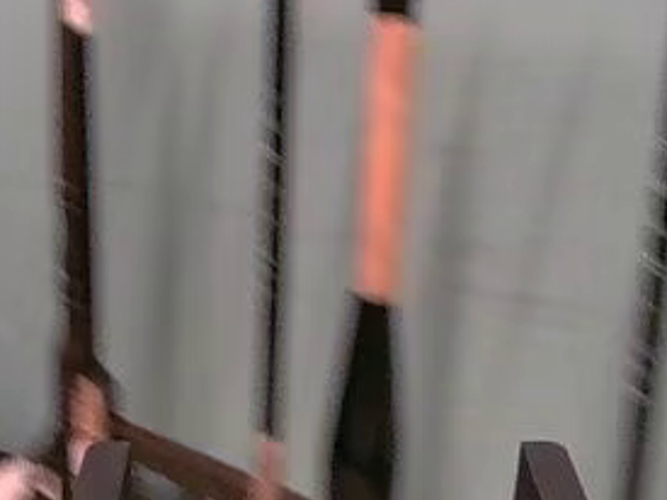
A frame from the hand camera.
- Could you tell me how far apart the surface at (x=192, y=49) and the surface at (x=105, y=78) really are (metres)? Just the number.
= 0.06
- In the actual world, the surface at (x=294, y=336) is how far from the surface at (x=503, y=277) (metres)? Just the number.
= 0.11
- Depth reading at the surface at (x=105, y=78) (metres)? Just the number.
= 0.47
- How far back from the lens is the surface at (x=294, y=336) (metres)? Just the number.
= 0.46
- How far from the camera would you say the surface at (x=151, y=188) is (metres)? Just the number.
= 0.47
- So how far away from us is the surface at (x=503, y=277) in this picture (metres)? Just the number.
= 0.40
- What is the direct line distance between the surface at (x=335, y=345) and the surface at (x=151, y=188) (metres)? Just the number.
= 0.12
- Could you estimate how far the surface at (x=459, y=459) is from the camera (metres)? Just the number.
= 0.43
